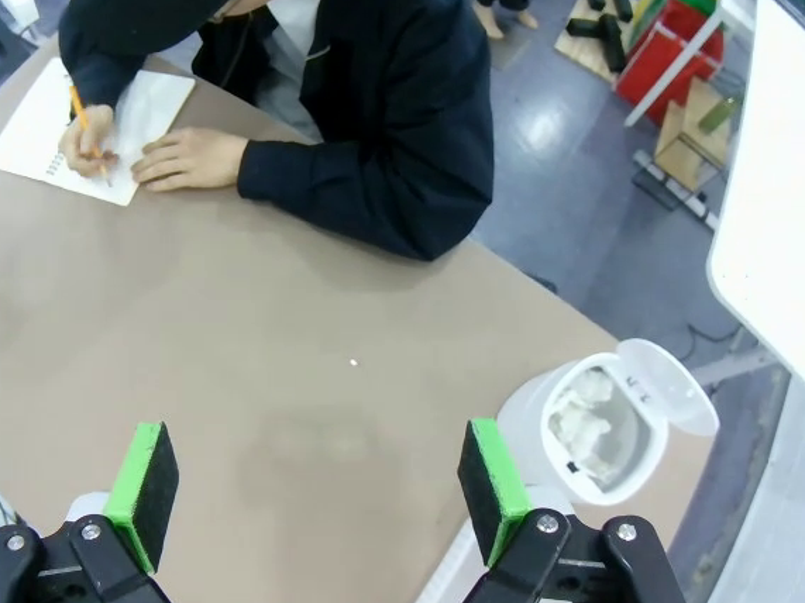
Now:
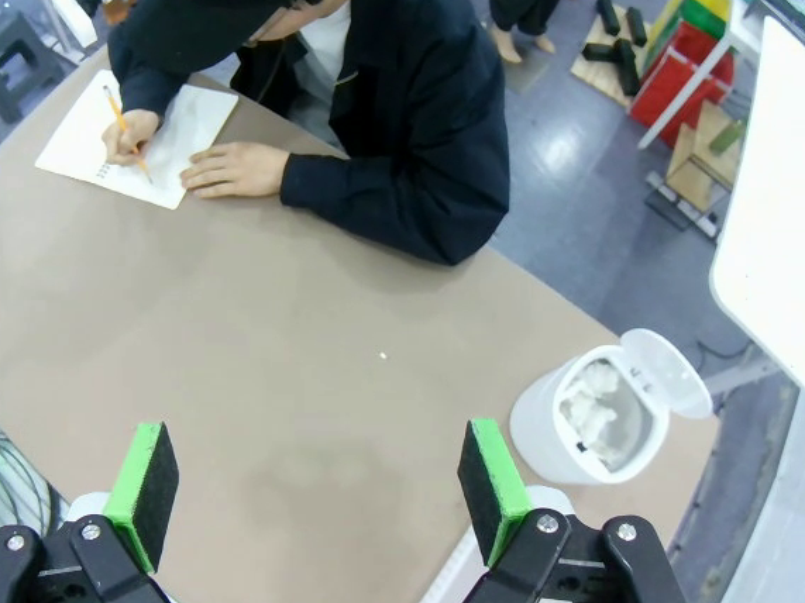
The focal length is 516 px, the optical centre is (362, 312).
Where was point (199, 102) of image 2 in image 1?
[154, 88]
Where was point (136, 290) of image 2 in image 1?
[87, 296]
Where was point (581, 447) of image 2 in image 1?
[572, 467]
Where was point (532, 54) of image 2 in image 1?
[514, 29]
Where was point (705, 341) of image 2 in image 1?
[696, 325]
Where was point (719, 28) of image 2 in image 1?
[709, 4]
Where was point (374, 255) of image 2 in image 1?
[343, 251]
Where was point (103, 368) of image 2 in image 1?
[56, 381]
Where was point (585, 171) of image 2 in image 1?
[570, 149]
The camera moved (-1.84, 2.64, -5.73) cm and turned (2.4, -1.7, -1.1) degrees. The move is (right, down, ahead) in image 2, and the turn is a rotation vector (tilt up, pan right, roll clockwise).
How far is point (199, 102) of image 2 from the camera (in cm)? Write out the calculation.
Same point in image 1: (154, 88)
Lens distortion: too large to triangulate
Depth by eye ≈ 72.1 cm
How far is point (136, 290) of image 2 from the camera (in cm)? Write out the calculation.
Same point in image 1: (87, 296)
Lens distortion: too large to triangulate
Depth by eye ≈ 62.8 cm
